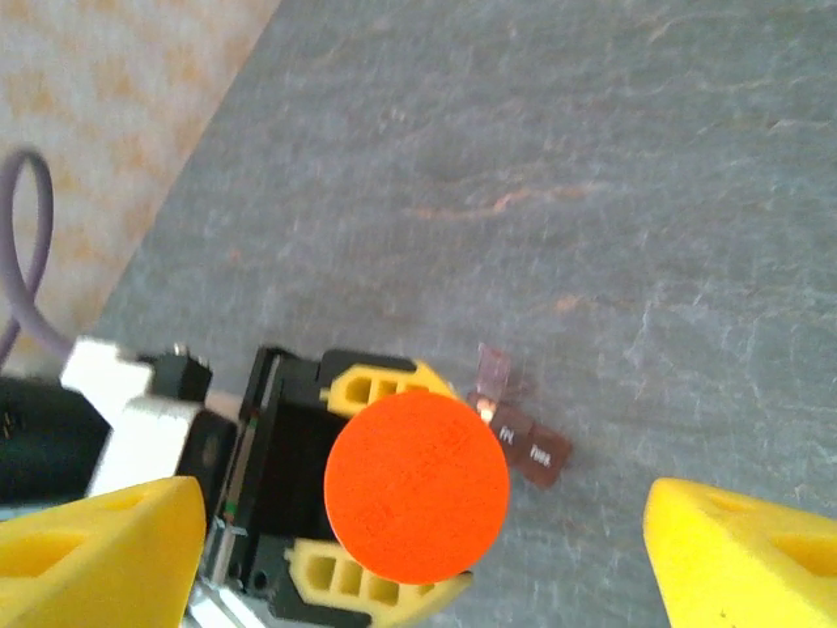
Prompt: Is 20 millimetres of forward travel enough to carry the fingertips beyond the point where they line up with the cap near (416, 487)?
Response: no

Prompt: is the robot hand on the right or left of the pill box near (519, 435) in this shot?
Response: left

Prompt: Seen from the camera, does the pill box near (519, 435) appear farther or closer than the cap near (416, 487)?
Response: farther

